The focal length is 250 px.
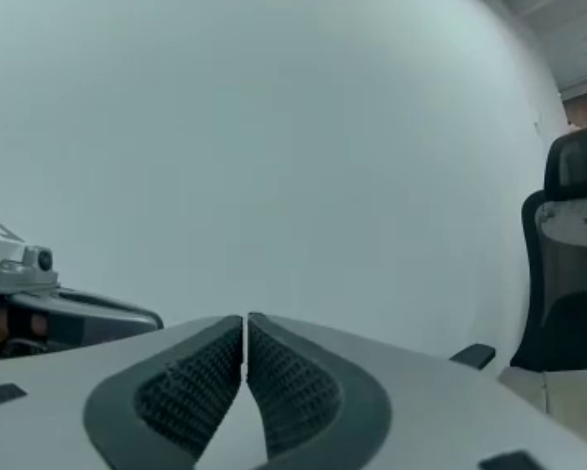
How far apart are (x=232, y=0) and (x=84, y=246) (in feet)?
2.171

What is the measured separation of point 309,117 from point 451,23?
1.126 metres

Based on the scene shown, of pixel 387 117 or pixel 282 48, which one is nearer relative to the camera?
pixel 282 48

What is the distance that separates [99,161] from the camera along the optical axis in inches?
13.52

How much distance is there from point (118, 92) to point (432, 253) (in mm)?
894

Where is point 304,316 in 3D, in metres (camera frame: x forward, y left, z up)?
(0.539, -0.025, -0.176)

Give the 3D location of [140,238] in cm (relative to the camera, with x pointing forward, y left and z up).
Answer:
(38.8, 26.8, -1.4)

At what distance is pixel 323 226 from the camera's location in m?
0.553

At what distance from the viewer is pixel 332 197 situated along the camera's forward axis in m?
0.561

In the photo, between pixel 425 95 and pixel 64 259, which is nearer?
pixel 64 259

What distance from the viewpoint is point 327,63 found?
1.824ft

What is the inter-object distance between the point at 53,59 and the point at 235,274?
0.585m

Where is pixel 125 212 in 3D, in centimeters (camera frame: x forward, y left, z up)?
(37.3, 29.4, 3.2)

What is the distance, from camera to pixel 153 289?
40.3 cm

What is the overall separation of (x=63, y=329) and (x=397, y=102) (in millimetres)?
847

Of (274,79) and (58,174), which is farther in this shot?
(274,79)

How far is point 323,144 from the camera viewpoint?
0.551 meters

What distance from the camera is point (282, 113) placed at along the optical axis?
1.650 feet

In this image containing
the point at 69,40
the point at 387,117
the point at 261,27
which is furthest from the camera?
the point at 387,117

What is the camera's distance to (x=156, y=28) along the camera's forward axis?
1.189ft

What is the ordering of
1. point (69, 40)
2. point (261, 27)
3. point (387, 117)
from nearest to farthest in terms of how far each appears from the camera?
1. point (69, 40)
2. point (261, 27)
3. point (387, 117)

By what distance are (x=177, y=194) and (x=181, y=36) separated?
1.168 ft

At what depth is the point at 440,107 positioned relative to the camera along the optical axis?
76.5 cm
